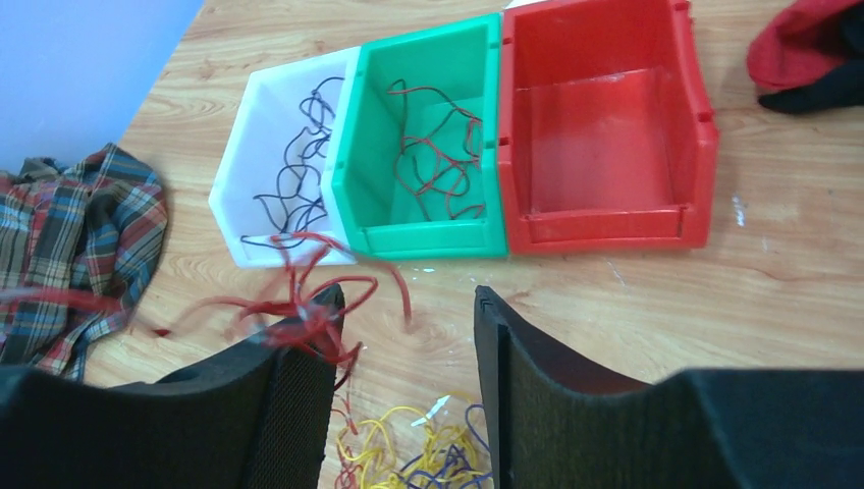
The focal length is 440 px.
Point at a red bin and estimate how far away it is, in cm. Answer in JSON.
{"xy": [607, 129], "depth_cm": 34.5}
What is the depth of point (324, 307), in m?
0.12
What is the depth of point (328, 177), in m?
0.32
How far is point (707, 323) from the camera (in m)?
0.27
